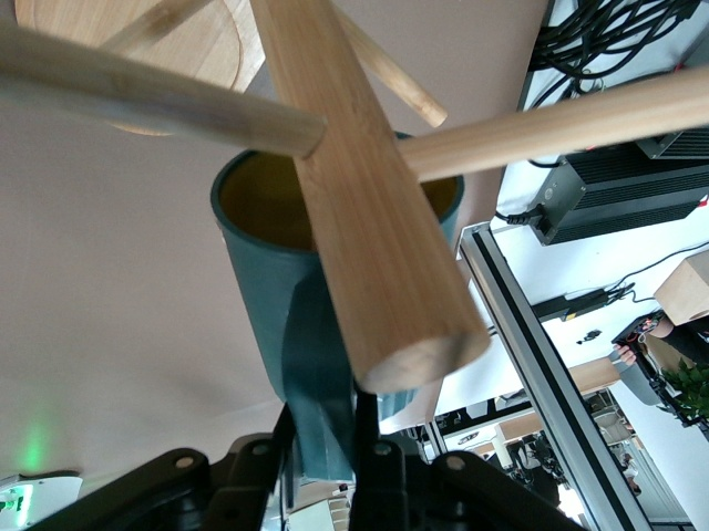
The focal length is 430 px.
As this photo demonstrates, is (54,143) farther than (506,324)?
No

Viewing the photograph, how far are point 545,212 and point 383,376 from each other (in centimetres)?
57.1

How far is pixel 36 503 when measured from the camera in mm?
935

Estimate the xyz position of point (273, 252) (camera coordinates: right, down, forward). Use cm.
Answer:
(-2.1, -0.4, 10.6)

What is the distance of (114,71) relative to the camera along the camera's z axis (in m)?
0.06

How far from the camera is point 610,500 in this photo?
41.0 cm

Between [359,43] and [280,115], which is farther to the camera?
[359,43]

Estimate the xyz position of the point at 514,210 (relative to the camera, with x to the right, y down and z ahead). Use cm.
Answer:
(21.8, -8.3, 59.8)

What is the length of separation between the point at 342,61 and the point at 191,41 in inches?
9.17

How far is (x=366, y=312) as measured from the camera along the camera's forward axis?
0.225 feet

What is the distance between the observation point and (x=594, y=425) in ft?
1.48

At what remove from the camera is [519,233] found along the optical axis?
0.66 m

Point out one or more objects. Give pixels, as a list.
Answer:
- cup (278,321)

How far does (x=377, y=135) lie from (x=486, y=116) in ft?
1.26

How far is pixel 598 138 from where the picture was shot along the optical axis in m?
0.08

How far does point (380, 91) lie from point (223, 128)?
0.33 m

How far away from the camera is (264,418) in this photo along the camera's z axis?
1050mm

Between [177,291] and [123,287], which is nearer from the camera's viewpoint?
[123,287]
